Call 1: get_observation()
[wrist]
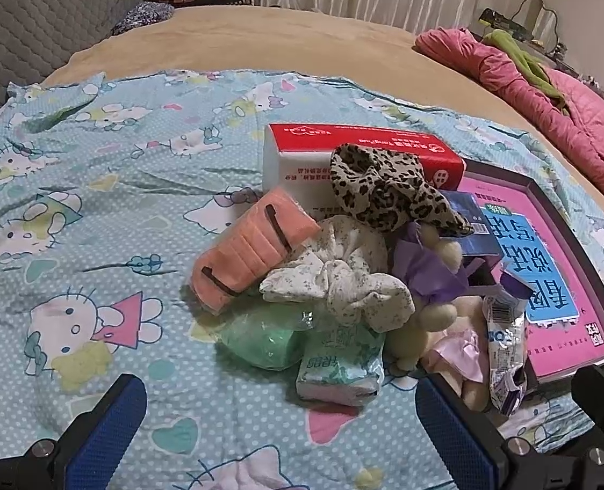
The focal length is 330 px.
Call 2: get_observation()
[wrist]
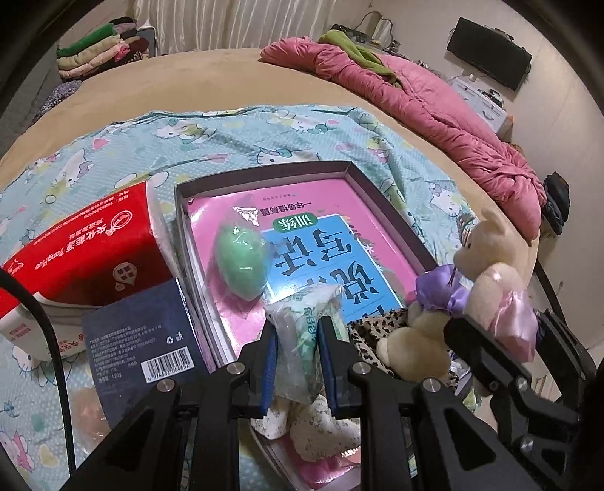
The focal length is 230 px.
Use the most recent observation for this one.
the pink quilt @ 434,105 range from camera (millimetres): 549
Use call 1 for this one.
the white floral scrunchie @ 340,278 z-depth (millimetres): 181
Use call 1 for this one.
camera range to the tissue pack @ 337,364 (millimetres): 184
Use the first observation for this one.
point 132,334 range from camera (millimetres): 198
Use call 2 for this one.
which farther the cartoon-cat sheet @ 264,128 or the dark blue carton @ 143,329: cartoon-cat sheet
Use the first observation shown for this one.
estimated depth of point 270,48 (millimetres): 732
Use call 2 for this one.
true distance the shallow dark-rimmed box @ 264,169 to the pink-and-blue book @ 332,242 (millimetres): 111
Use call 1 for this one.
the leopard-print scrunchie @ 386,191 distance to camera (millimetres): 206
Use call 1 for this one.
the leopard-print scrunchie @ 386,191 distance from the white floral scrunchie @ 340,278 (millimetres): 67
